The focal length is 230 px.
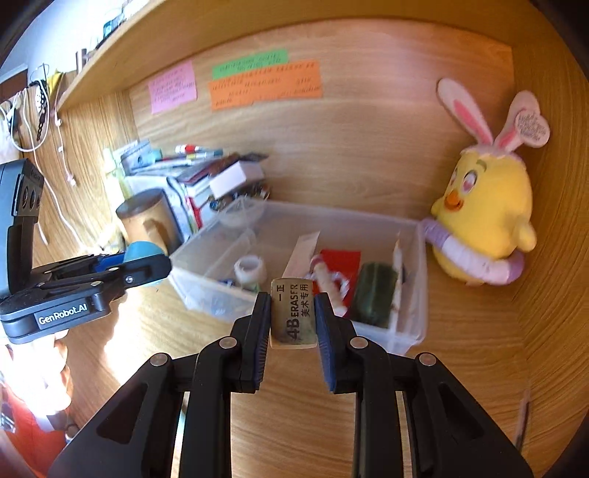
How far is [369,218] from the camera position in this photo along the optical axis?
0.266 metres

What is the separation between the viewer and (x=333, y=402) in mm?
166

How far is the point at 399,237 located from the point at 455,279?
11.0cm

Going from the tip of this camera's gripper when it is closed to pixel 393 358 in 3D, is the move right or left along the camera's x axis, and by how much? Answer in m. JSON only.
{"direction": "right", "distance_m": 0.037}

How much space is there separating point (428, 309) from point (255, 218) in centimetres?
27.4

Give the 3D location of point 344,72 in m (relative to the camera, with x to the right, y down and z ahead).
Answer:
(0.079, -0.253, 0.259)

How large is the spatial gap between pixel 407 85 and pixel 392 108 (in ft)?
0.152

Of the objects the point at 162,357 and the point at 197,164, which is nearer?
the point at 162,357

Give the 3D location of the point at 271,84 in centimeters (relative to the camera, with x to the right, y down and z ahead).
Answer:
(-3.0, -26.0, 30.3)

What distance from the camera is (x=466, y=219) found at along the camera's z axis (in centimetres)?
19.6

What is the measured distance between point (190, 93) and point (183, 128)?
83 millimetres

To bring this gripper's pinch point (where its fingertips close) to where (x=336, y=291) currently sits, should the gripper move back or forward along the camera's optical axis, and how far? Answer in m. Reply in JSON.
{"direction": "forward", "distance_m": 0.083}

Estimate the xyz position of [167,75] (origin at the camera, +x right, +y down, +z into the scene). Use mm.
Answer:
(-258, -354, 326)

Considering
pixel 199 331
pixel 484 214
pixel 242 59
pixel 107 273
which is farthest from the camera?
pixel 242 59

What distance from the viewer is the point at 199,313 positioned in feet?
0.864

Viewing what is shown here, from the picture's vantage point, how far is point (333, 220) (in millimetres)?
288

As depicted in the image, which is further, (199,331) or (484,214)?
(199,331)

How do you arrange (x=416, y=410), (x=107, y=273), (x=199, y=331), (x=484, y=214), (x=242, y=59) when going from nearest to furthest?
(x=416, y=410) < (x=107, y=273) < (x=484, y=214) < (x=199, y=331) < (x=242, y=59)

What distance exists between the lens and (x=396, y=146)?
0.302 meters

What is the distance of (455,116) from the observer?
8.74 inches

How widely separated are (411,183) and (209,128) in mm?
386

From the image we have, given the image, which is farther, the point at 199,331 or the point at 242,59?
the point at 242,59

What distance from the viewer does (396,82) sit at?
0.240 m

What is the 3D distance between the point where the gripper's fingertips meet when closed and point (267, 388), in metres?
0.116

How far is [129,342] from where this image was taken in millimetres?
227

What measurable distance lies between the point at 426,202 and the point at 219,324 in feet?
1.196

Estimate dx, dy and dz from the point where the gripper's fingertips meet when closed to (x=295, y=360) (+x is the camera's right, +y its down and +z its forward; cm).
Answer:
(0.4, 7.9, 7.6)
